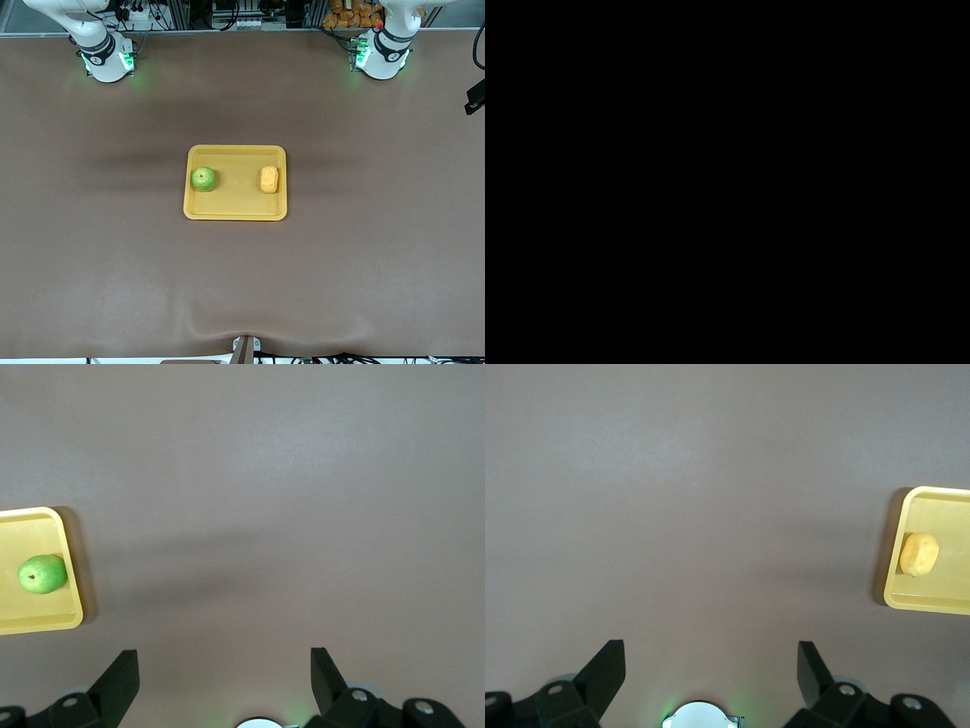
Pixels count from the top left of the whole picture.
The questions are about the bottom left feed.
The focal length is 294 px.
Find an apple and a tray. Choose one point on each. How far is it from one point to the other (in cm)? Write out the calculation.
Apple: pixel (42, 575), depth: about 56.2 cm
Tray: pixel (39, 622), depth: about 64.3 cm
Difference in the image plane: about 12.9 cm
Depth difference = 64.3 - 56.2 = 8.1 cm
Distance = sqrt(difference in the image plane^2 + depth difference^2) = sqrt(12.9^2 + 8.1^2) = 15.2 cm
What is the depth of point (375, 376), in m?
0.53
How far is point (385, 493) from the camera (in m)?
0.58
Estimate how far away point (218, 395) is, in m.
0.55
